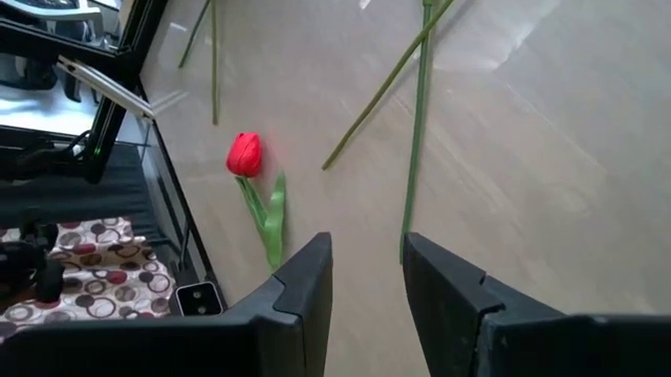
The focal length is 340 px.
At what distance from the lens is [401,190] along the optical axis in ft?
0.82

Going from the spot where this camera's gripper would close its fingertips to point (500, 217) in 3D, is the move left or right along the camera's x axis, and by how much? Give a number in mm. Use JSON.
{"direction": "right", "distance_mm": 86}

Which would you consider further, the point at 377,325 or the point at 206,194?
the point at 206,194

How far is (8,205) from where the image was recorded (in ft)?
6.15

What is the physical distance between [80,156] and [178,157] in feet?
1.15

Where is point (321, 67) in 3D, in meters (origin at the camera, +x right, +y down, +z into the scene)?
(-0.019, -0.108, 0.301)

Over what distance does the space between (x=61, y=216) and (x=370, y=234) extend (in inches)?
96.47

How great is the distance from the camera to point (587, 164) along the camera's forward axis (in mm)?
178

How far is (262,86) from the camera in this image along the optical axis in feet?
1.16

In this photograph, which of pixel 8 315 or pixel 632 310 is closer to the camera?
pixel 632 310

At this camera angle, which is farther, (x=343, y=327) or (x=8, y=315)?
(x=8, y=315)

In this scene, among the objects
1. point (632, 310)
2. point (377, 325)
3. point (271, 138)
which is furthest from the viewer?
point (271, 138)

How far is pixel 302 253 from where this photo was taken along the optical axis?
0.09 meters

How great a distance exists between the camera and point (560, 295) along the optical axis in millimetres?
185

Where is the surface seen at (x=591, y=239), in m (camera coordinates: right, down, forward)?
(0.131, 0.027, 0.177)

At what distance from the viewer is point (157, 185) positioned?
2462 millimetres

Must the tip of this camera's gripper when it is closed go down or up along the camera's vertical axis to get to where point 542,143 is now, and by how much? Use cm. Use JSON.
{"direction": "up", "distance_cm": 4.4}

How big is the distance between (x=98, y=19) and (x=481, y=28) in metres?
2.54

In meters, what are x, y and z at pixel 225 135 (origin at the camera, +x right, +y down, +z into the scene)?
(-0.136, -0.062, 0.396)

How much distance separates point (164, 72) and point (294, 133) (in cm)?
31.7

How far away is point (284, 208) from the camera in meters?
0.33

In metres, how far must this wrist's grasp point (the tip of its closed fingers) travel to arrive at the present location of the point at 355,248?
0.17

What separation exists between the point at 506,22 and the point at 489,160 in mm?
85

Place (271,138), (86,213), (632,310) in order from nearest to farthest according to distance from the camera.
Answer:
(632,310), (271,138), (86,213)

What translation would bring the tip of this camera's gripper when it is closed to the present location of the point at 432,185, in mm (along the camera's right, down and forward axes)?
(52, -21, 125)

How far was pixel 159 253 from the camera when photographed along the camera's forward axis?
7.515ft

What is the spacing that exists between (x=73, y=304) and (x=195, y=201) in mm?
1972
